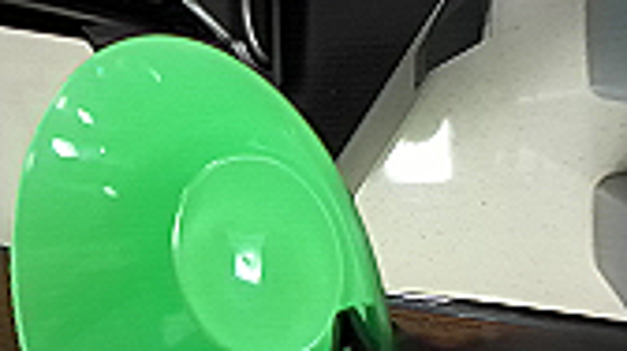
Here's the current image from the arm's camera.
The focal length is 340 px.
What's the distance from my viewpoint to the surface at (315, 177), in inches? Answer: 4.7
does the surface at (501, 322) sit closer to the lens than the surface at (561, 143) does
Write 1 for yes and 0 for no. Answer: 0
The surface at (375, 42) is how far from the camera, in inches? Answer: 15.6
